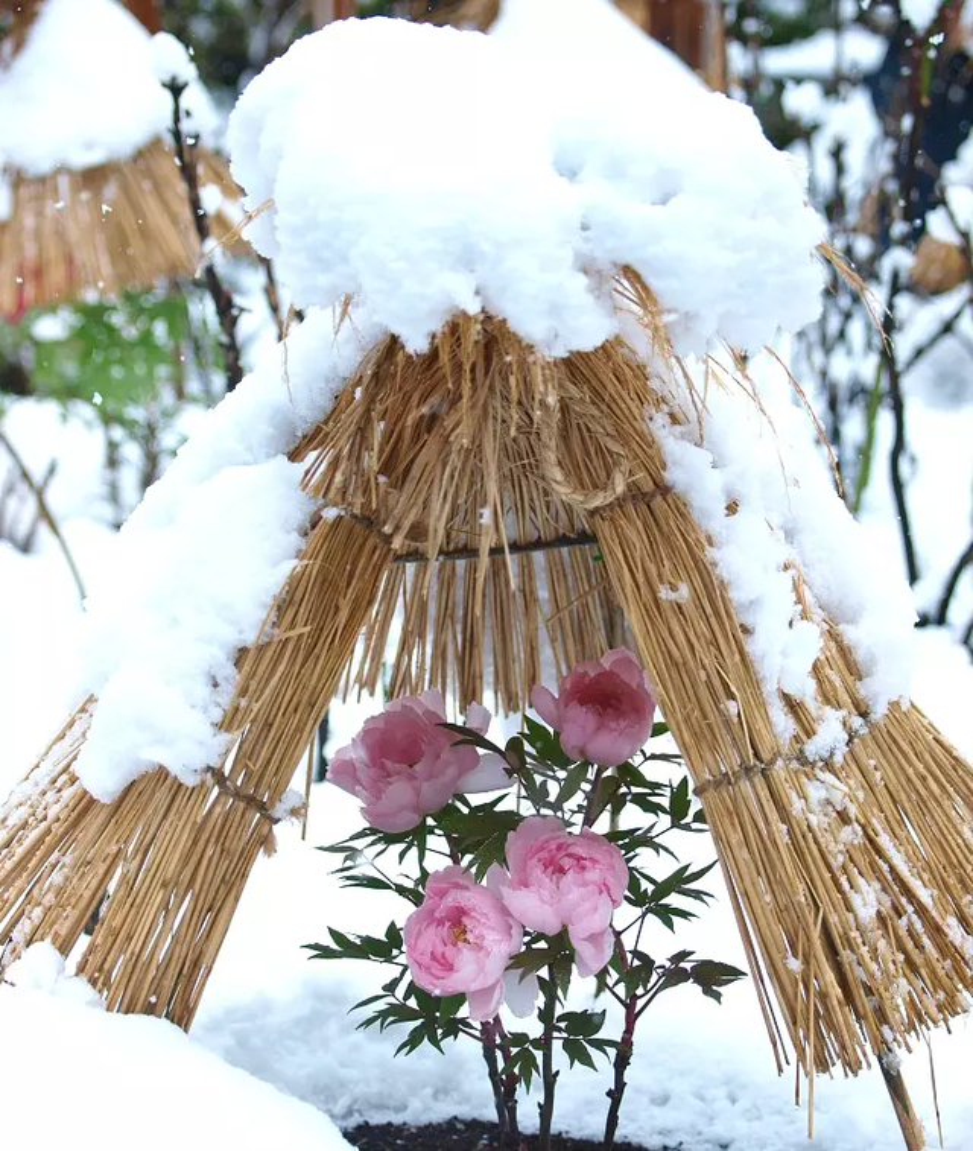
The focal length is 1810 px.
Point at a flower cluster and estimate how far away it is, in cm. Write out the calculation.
Position in the image: (532, 852)
Edges: (472, 1016), (535, 688)
Size in pixels = √((535 − 472)² + (1016 − 688)²) = 334 px
Real size ≈ 26.4 cm
Depth = focal length × real size ÷ size in pixels = 1810 × 26.4 ÷ 334 = 143.1 cm
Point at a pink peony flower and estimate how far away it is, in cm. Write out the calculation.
Position in the image: (414, 762)
Edges: (332, 782), (499, 756)
Size in pixels = √((499 − 332)² + (782 − 756)²) = 169 px
Real size ≈ 14.3 cm
Depth = focal length × real size ÷ size in pixels = 1810 × 14.3 ÷ 169 = 153.2 cm
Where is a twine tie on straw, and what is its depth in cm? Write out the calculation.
Position in the image: (773, 765)
Edges: (694, 792), (870, 732)
Size in pixels = √((870 − 694)² + (792 − 732)²) = 186 px
Real size ≈ 14.1 cm
Depth = focal length × real size ÷ size in pixels = 1810 × 14.1 ÷ 186 = 137.2 cm
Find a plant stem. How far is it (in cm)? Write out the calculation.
Position in the image: (204, 239)
Edges: (171, 84), (237, 382)
Size in pixels = √((237 − 171)² + (382 − 84)²) = 305 px
Real size ≈ 36.5 cm
Depth = focal length × real size ÷ size in pixels = 1810 × 36.5 ÷ 305 = 216.6 cm
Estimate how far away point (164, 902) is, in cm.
139.1
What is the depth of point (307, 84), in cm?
128.8
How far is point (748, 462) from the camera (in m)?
1.42
